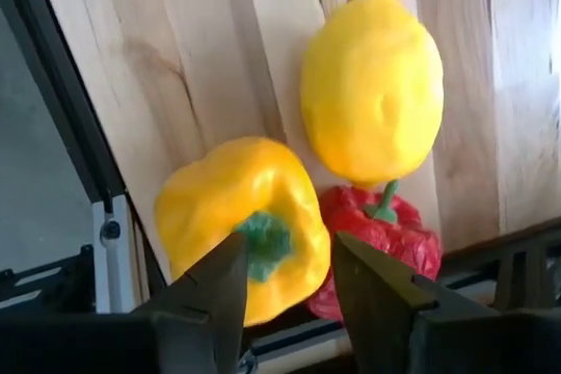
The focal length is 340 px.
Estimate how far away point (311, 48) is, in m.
0.152
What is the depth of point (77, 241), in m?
1.075
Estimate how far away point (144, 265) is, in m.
0.190
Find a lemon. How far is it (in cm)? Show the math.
Pixel: (373, 88)
Edge pixels: (300, 94), (443, 94)
Apparent size = 443 − 300 = 143 px
Real size ≈ 6.0 cm
Depth = focal length × real size / apparent size = 340 × 6.0 / 143 = 14.3 cm
